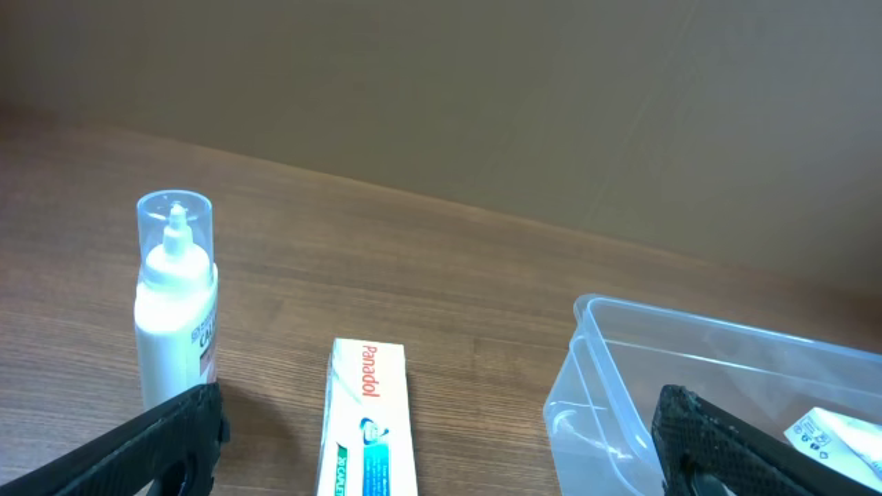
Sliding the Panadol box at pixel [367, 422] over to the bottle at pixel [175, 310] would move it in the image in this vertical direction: up.
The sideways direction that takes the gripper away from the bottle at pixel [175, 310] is right.
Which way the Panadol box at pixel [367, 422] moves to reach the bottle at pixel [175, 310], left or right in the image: left.
